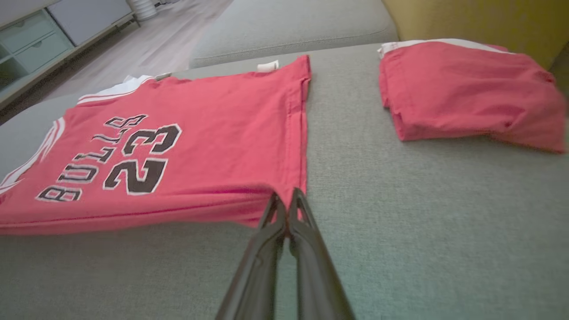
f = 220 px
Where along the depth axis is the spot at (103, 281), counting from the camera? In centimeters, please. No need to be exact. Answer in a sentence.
Looking through the camera, the spot at (103, 281) is about 18 cm away.
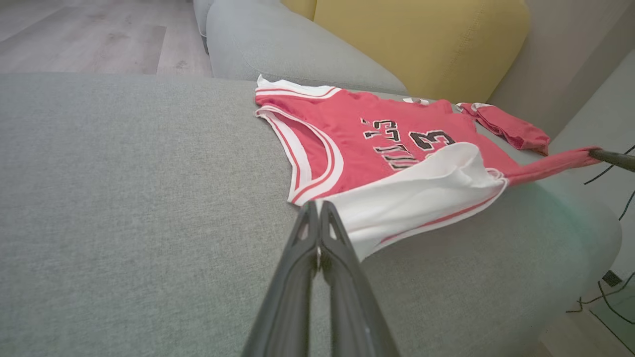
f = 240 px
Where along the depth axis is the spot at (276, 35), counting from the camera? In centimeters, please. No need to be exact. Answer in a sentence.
Looking through the camera, the spot at (276, 35) is about 76 cm away.
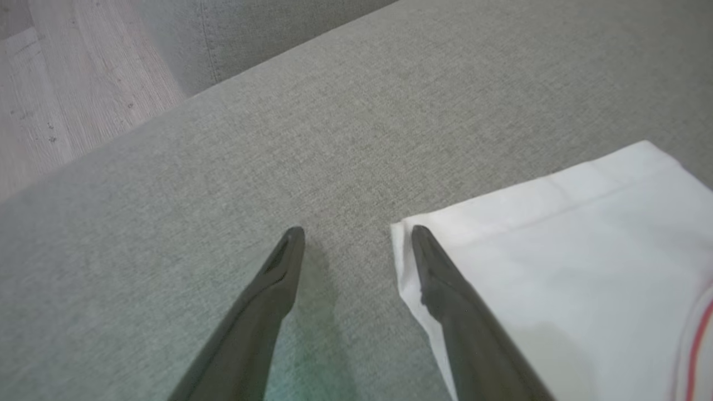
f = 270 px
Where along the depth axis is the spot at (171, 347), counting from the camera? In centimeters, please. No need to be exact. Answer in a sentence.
Looking through the camera, the spot at (171, 347) is about 10 cm away.
